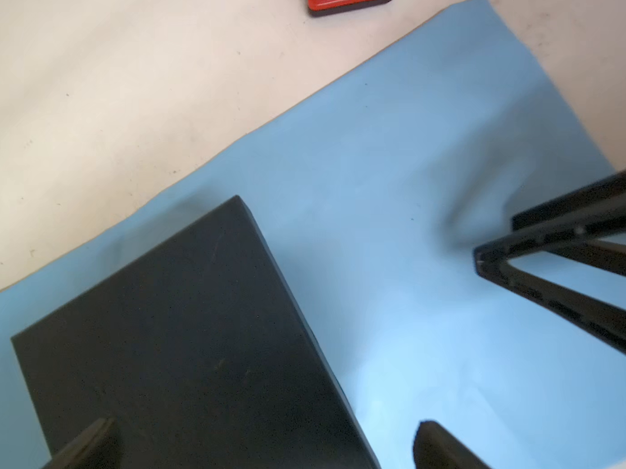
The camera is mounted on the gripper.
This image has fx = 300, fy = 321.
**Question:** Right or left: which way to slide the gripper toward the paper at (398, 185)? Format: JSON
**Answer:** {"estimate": "right"}

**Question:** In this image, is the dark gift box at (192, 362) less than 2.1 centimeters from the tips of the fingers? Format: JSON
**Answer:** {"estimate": false}

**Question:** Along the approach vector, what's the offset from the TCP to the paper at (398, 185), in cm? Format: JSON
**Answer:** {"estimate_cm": 13.7}

